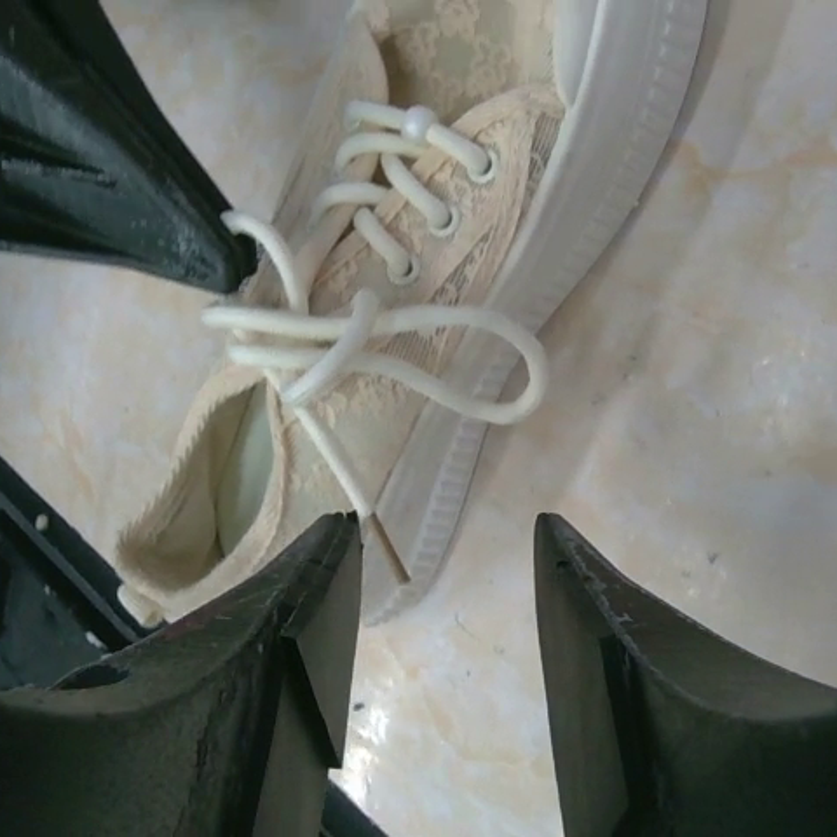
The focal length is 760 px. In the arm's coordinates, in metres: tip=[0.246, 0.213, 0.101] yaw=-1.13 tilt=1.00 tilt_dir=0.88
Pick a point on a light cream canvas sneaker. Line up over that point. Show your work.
Light cream canvas sneaker: pixel (496, 112)
Going straight down, the gripper lands at: (612, 494)
Error right in the picture ≈ -0.009 m
Error up in the picture ≈ 0.096 m
Picture right, in the arm's axes = (cos(yaw), sin(yaw)) = (cos(-1.13), sin(-1.13)) = (0.427, -0.904)
Picture up, in the arm's axes = (-sin(yaw), cos(yaw)) = (0.904, 0.427)
Move = error right · picture right + error up · picture up = -0.009 · (0.427, -0.904) + 0.096 · (0.904, 0.427) = (0.083, 0.049) m
Target = tip + move = (0.246, 0.213) + (0.083, 0.049) = (0.329, 0.262) m
Length of the move = √(0.083² + 0.049²) = 0.096 m
Lined up to begin with (within 0.02 m)? 0.096 ≥ 0.02, so no
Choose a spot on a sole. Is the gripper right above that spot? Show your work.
Sole: pixel (623, 117)
Going straight down, the gripper lands at: (612, 494)
Error right in the picture ≈ 0.015 m
Error up in the picture ≈ 0.096 m
Picture right, in the arm's axes = (cos(yaw), sin(yaw)) = (cos(-1.13), sin(-1.13)) = (0.427, -0.904)
Picture up, in the arm's axes = (-sin(yaw), cos(yaw)) = (0.904, 0.427)
Move = error right · picture right + error up · picture up = 0.015 · (0.427, -0.904) + 0.096 · (0.904, 0.427) = (0.093, 0.027) m
Target = tip + move = (0.246, 0.213) + (0.093, 0.027) = (0.339, 0.240) m
Length of the move = √(0.093² + 0.027²) = 0.097 m
Lined up (within 0.02 m)? 0.097 ≥ 0.02, so no
